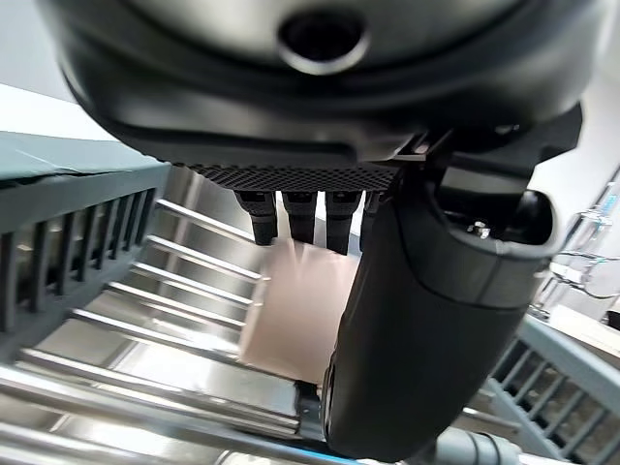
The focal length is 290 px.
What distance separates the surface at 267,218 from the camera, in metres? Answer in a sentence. The surface at 267,218 appears at a camera distance of 0.143 metres.
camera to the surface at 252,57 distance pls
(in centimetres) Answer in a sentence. The surface at 252,57 sits 4.9 centimetres from the camera.
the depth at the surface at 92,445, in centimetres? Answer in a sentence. The distance between the lens and the surface at 92,445 is 12.4 centimetres.
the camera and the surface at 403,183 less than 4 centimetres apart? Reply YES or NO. NO
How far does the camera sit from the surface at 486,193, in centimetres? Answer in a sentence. In this image, the depth of the surface at 486,193 is roughly 6.5 centimetres.
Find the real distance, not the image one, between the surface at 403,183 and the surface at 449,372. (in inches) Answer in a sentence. The segment joining the surface at 403,183 and the surface at 449,372 has a length of 2.1 inches.
